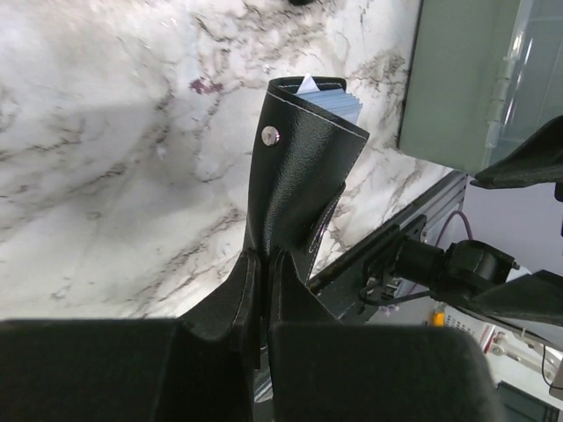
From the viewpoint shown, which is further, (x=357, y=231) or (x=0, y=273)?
(x=357, y=231)

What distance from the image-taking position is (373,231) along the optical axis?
470 mm

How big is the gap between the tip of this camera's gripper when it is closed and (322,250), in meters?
0.235

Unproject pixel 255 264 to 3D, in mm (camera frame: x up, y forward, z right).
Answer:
(-17, 122, -10)

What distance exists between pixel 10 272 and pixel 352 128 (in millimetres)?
173

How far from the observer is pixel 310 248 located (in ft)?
0.495

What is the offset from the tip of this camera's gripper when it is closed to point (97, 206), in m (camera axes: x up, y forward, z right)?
(0.024, 0.039, -0.096)

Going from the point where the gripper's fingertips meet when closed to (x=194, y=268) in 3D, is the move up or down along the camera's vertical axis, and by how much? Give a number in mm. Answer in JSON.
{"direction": "down", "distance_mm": 20}

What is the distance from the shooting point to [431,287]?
482mm

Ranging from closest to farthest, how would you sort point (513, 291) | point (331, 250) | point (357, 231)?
point (513, 291), point (331, 250), point (357, 231)

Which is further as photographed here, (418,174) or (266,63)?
(418,174)

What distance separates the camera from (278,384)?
1.20 inches

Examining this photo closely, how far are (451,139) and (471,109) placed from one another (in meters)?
0.037

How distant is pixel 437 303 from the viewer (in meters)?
0.857

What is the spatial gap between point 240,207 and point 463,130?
0.894 feet

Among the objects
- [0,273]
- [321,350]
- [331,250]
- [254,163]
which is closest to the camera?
[321,350]

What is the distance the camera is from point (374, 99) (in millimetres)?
377

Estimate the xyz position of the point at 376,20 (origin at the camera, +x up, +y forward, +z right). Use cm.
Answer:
(19.3, 33.9, 9.2)

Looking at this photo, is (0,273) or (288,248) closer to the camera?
(288,248)

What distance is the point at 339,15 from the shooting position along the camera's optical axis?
295 millimetres

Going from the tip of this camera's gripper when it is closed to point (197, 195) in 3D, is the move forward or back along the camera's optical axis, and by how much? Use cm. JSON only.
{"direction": "forward", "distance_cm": 8.7}

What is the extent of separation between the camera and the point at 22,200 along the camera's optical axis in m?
0.161

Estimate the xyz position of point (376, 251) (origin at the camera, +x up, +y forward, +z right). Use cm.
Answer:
(-5.0, 48.7, 13.1)

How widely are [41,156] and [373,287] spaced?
422mm

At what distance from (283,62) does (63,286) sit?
0.689 ft

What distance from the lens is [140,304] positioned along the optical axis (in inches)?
8.86

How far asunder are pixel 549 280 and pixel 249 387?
255 mm
